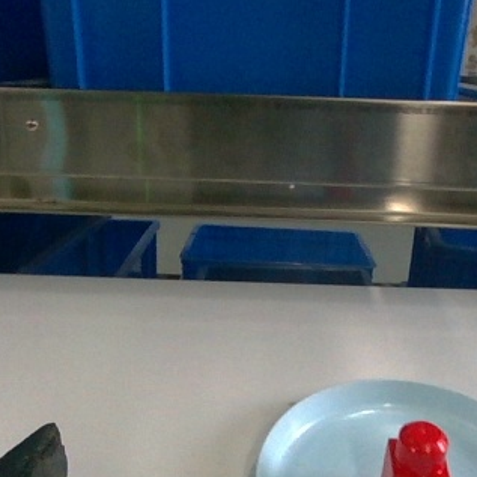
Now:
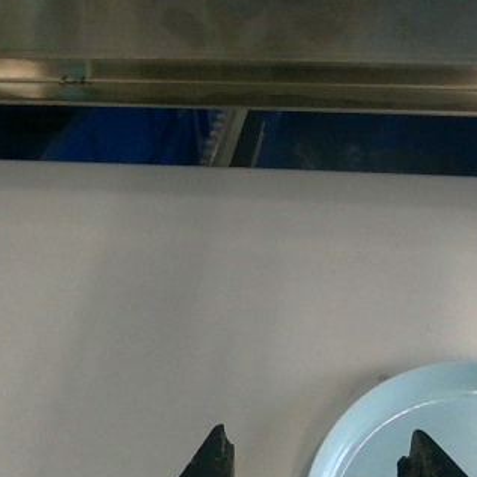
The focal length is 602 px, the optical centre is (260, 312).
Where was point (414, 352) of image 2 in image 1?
[315, 385]
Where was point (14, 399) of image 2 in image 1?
out of view
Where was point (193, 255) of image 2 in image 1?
[135, 329]
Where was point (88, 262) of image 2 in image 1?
[45, 335]
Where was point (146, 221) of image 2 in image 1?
[96, 310]
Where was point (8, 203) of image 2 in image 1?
out of view
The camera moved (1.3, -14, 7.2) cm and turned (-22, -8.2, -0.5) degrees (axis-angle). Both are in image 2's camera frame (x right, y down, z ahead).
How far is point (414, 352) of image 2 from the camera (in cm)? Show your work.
Same point in image 1: (315, 385)
Lens distortion: small
Without the rotation = (315, 385) rotated by (22, 8.2, 0.5) degrees = (408, 149)
Parallax in y = 149 - 352 = -203 px
Pixels from centre = 149 - 312 = -163 px
Depth = (focal length · move down - pixels from centre · move ahead) / parallax = (602 · (-14) - (-163) · 7.2) / (-203) = (-8428 - (-1173.6)) / (-203) = -7254.4 / (-203) = 35.7 cm
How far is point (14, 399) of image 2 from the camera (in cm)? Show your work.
Same point in image 1: out of view, so can't triangulate
Depth ≈ 35.8 cm
